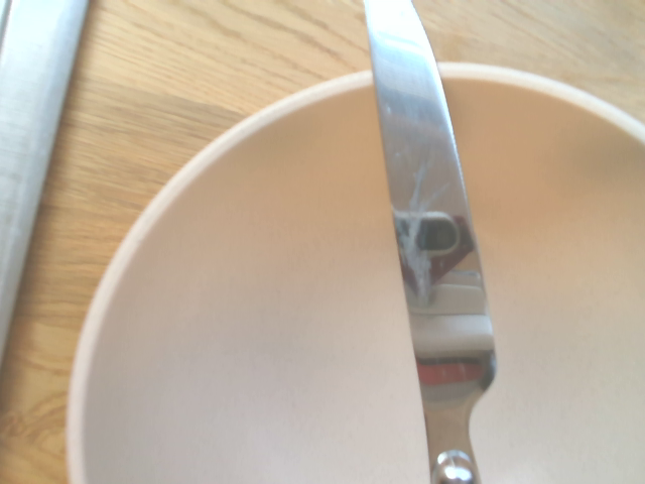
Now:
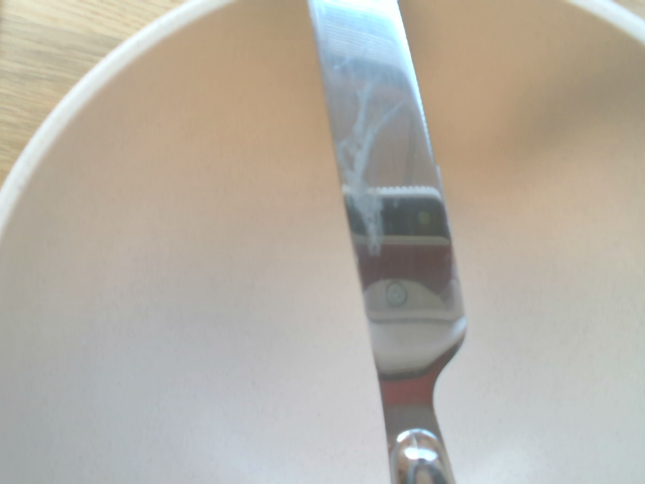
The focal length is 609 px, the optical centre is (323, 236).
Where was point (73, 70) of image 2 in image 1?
[147, 125]
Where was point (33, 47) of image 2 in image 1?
[113, 104]
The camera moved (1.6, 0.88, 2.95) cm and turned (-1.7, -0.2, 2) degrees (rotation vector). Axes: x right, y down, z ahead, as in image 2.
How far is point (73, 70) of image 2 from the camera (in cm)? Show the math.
In image 1: (147, 125)
Lens distortion: small
Without the rotation = (147, 125) rotated by (1.7, 0.2, -2) degrees = (144, 113)
Parallax in x = 144 − 73 = 71 px
Pixels from centre = 144 − 323 = -179 px
Depth = (focal length × move right − pixels from centre × move ahead) ÷ parallax = (609 × 1.6 − (-179) × 2.95) ÷ 71 = (974.4 − (-528.05)) ÷ 71 = 1502.45 ÷ 71 = 21.2 cm
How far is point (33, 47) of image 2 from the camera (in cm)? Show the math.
In image 1: (113, 104)
Lens distortion: small
Without the rotation = (113, 104) rotated by (1.7, 0.2, -2) degrees = (109, 93)
Parallax in x = 109 − 33 = 76 px
Pixels from centre = 109 − 323 = -214 px
Depth = (focal length × move right − pixels from centre × move ahead) ÷ parallax = (609 × 1.6 − (-214) × 2.95) ÷ 76 = (974.4 − (-631.3)) ÷ 76 = 1605.7 ÷ 76 = 21.1 cm
